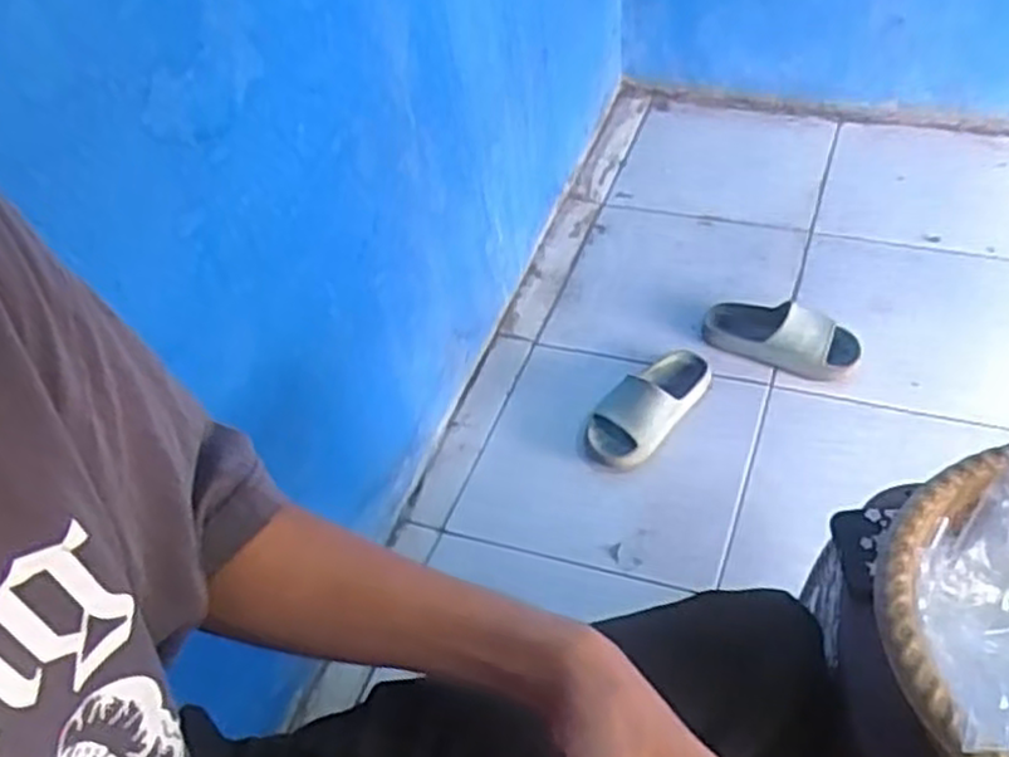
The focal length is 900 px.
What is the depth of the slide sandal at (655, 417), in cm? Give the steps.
Endpoints: (694, 352), (599, 465)
Actual size: about 22.8 cm
Apparent size = sqrt((694 - 599)^2 + (465 - 352)^2) = 148 px
Depth = focal length * actual size / apparent size = 900 * 22.8 / 148 = 138.6 cm
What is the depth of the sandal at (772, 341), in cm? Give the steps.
Endpoints: (707, 311), (858, 362)
Actual size: about 25.6 cm
Apparent size = sqrt((858 - 707)^2 + (362 - 311)^2) = 159 px
Depth = focal length * actual size / apparent size = 900 * 25.6 / 159 = 144.9 cm
